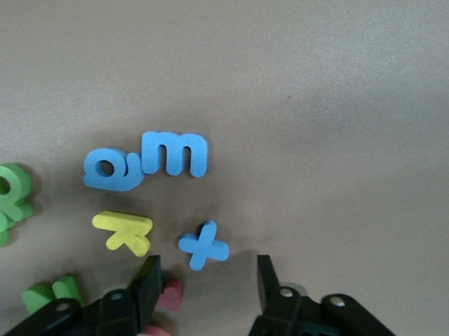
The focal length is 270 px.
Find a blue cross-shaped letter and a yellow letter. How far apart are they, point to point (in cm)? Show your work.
Blue cross-shaped letter: at (203, 246), depth: about 15.8 cm
Yellow letter: at (124, 231), depth: about 15.7 cm
Difference across the image: about 4.7 cm
Depth difference = 15.8 - 15.7 = 0.1 cm
Straight-line distance = sqrt(difference across the image^2 + depth difference^2) = sqrt(4.7^2 + 0.1^2) = 4.7 cm
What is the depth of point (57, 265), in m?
0.171
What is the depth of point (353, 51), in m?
0.148
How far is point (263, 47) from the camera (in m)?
0.149
